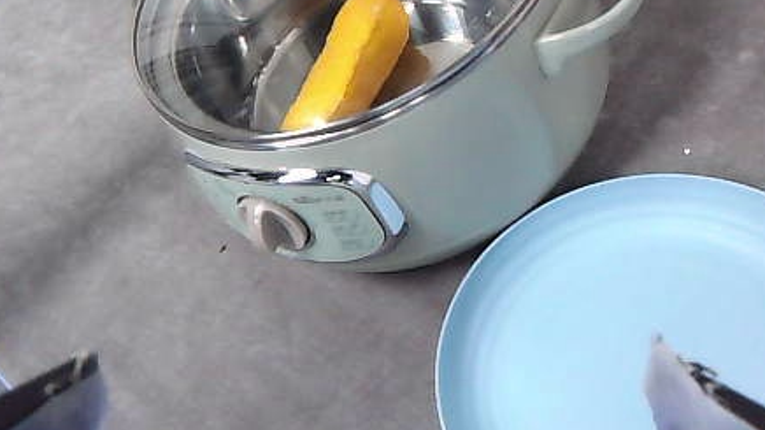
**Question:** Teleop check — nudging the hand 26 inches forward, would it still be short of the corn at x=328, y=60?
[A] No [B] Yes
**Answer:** [A] No

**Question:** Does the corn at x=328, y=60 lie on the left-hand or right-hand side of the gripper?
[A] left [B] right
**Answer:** [A] left

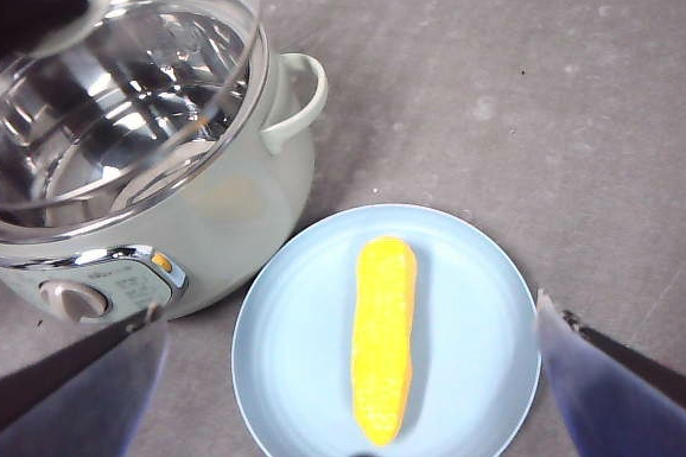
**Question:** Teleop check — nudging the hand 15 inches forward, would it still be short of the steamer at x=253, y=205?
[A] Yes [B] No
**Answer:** [B] No

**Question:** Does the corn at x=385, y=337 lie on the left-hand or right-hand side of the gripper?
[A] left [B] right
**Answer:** [B] right

